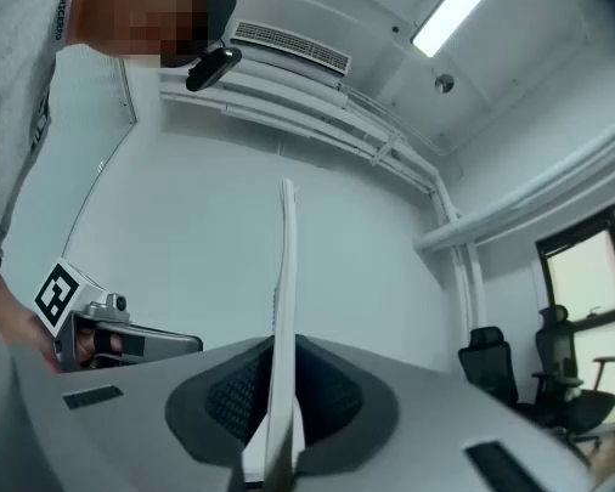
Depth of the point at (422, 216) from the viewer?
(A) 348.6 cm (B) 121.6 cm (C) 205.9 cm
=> (C)
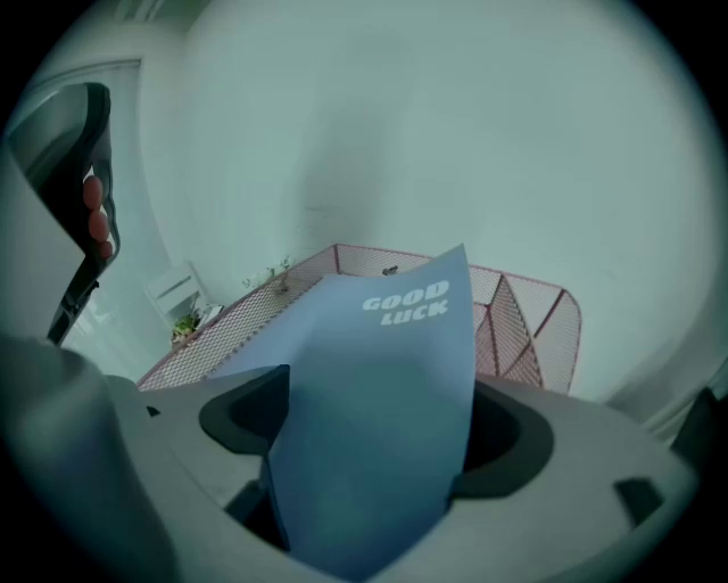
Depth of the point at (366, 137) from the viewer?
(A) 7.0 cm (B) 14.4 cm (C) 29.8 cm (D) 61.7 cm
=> (C)
